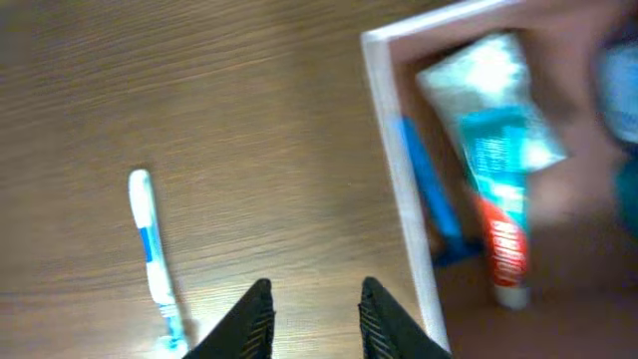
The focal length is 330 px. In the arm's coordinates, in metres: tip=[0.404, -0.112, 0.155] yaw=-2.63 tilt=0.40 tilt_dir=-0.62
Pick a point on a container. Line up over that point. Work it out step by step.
Container: at (397, 170)
Where the gripper would land: (355, 204)
Error right in the image ≈ 0.031 m
Error up in the image ≈ 0.027 m
Image right, in the arm's axes = (cos(yaw), sin(yaw)) = (cos(-2.63), sin(-2.63)) = (-0.872, -0.490)
Image up, in the arm's axes = (-sin(yaw), cos(yaw)) = (0.490, -0.872)
Move = error right × image right + error up × image up = 0.031 × (-0.872, -0.490) + 0.027 × (0.490, -0.872) = (-0.014, -0.039) m
Target = tip + move = (0.404, -0.112) + (-0.014, -0.039) = (0.390, -0.151) m
Length of the move = √((-0.014)² + (-0.039)²) = 0.041 m
Already lined up (within 0.02 m)? 0.041 ≥ 0.02, so no
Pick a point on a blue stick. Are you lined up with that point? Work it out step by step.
Blue stick: at (430, 198)
Where the gripper would land: (355, 204)
Error right in the image ≈ 0.056 m
Error up in the image ≈ 0.006 m
Image right, in the arm's axes = (cos(yaw), sin(yaw)) = (cos(-2.63), sin(-2.63)) = (-0.872, -0.490)
Image up, in the arm's axes = (-sin(yaw), cos(yaw)) = (0.490, -0.872)
Move = error right × image right + error up × image up = 0.056 × (-0.872, -0.490) + 0.006 × (0.490, -0.872) = (-0.046, -0.033) m
Target = tip + move = (0.404, -0.112) + (-0.046, -0.033) = (0.358, -0.145) m
Length of the move = √((-0.046)² + (-0.033)²) = 0.057 m
Lined up (within 0.02 m)? 0.057 ≥ 0.02, so no
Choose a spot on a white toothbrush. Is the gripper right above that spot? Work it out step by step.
White toothbrush: at (150, 254)
Where the gripper would land: (355, 204)
Error right in the image ≈ -0.181 m
Error up in the image ≈ -0.053 m
Image right, in the arm's axes = (cos(yaw), sin(yaw)) = (cos(-2.63), sin(-2.63)) = (-0.872, -0.490)
Image up, in the arm's axes = (-sin(yaw), cos(yaw)) = (0.490, -0.872)
Move = error right × image right + error up × image up = -0.181 × (-0.872, -0.490) + (-0.053) × (0.490, -0.872) = (0.132, 0.135) m
Target = tip + move = (0.404, -0.112) + (0.132, 0.135) = (0.536, 0.023) m
Length of the move = √(0.132² + 0.135²) = 0.189 m
Lined up (within 0.02 m)? 0.189 ≥ 0.02, so no
